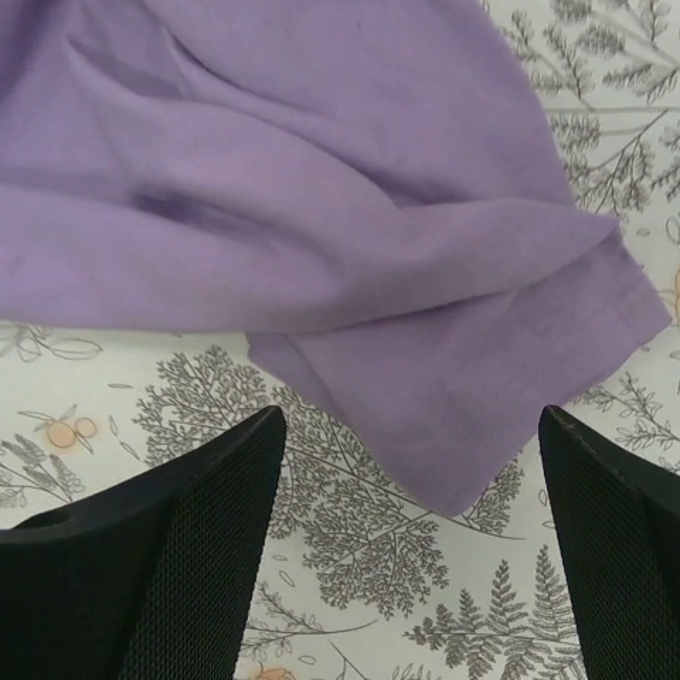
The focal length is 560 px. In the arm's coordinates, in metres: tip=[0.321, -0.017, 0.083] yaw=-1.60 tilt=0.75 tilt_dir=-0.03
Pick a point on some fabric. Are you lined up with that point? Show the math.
Fabric: at (325, 177)
Spot straight below the gripper: (412, 383)
Error right in the picture ≈ -0.028 m
Error up in the picture ≈ 0.068 m
Picture right, in the arm's axes = (cos(yaw), sin(yaw)) = (cos(-1.60), sin(-1.60)) = (-0.029, -1.000)
Picture up, in the arm's axes = (-sin(yaw), cos(yaw)) = (1.000, -0.029)
Move = error right × picture right + error up × picture up = -0.028 × (-0.029, -1.000) + 0.068 × (1.000, -0.029) = (0.069, 0.026) m
New position = tip + move = (0.321, -0.017) + (0.069, 0.026) = (0.390, 0.009) m
Distance to move = √(0.069² + 0.026²) = 0.074 m
Lined up (within 0.02 m)? 0.074 ≥ 0.02, so no
